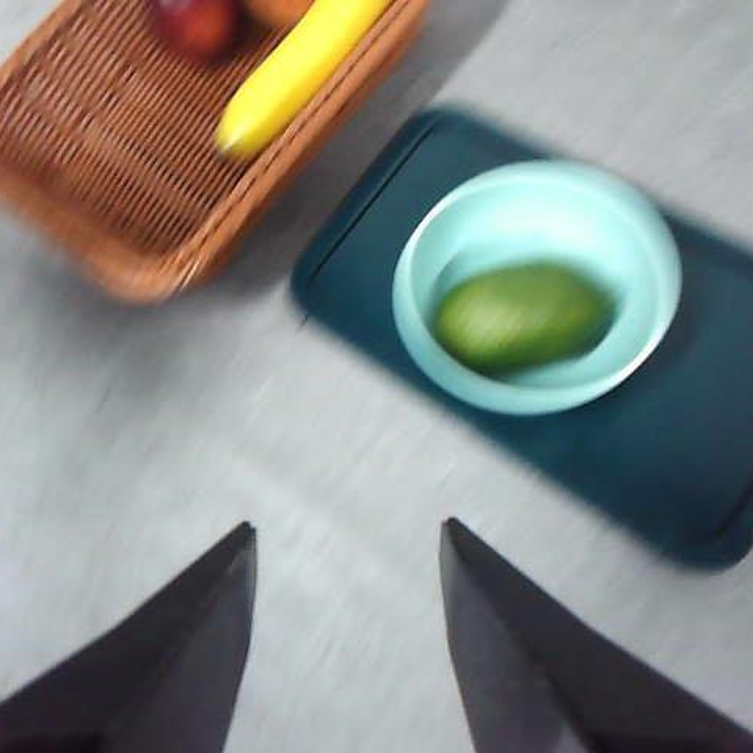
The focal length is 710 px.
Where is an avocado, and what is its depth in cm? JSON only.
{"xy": [521, 316], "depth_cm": 32.0}
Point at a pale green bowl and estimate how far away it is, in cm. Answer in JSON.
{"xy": [537, 196], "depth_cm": 34.4}
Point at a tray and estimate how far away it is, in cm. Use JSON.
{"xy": [741, 424], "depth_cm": 33.8}
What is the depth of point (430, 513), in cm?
35.3
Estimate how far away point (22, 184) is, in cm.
40.7
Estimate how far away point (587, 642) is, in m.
0.082
